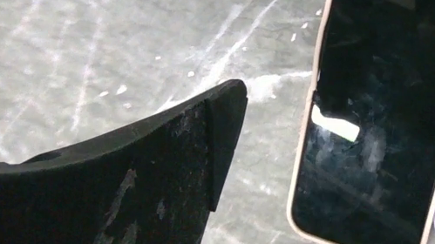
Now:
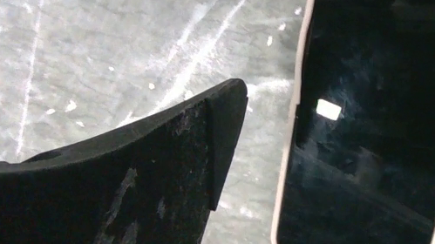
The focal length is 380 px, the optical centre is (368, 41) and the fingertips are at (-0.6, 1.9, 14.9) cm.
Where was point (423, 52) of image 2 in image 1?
[422, 49]
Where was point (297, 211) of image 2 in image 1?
[310, 186]
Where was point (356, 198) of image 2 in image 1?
[362, 174]
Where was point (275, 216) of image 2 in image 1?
[290, 194]
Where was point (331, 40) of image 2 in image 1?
[345, 37]
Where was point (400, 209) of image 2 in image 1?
[400, 187]
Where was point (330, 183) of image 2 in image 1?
[340, 161]
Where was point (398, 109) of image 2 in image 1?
[401, 98]
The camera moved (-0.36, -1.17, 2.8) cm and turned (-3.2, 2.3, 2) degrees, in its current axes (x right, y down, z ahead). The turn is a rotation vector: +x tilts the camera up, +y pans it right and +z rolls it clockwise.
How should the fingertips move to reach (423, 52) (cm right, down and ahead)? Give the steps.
In image 1: (422, 49)
Lens distortion: small
With the camera's turn undone = (422, 49) rotated by (3.2, -2.3, -2) degrees = (406, 26)
Parallax in y = 26 - 52 = -26 px
Pixels from centre = 26 - 41 = -15 px
Depth = (focal length · move down - pixels from centre · move ahead) / parallax = (380 · (-1.17) - (-15) · 2.8) / (-26) = (-444.6 - (-42)) / (-26) = -402.6 / (-26) = 15.5 cm
Right of the camera = (x - centre x) · depth / focal length = (423 - 368) · 15.5 / 380 = 2.2 cm
Down from the camera = (y - centre y) · depth / focal length = (52 - 41) · 15.5 / 380 = 0.4 cm
Offset = (right, down, depth) - fingertips = (2.2, 0.4, 15.5) - (-0.6, 1.9, 14.9) = (2.8, -1.5, 0.6) cm
Would closing now pinch that exact spot? maybe
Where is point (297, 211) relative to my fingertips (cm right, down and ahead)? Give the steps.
In image 1: (310, 186)
Lens distortion: small
With the camera's turn undone = (310, 186) rotated by (3.2, -2.3, -2) degrees = (300, 165)
Parallax in y = 165 - 211 = -46 px
Pixels from centre = 165 - 41 = 124 px
Depth = (focal length · move down - pixels from centre · move ahead) / parallax = (380 · (-1.17) - 124 · 2.8) / (-46) = (-444.6 - 347.2) / (-46) = -791.8 / (-46) = 17.2 cm
Right of the camera = (x - centre x) · depth / focal length = (297 - 368) · 17.2 / 380 = -3.2 cm
Down from the camera = (y - centre y) · depth / focal length = (211 - 41) · 17.2 / 380 = 7.7 cm
Offset = (right, down, depth) - fingertips = (-3.2, 7.7, 17.2) - (-0.6, 1.9, 14.9) = (-2.6, 5.8, 2.3) cm
Would closing now pinch that exact spot? no
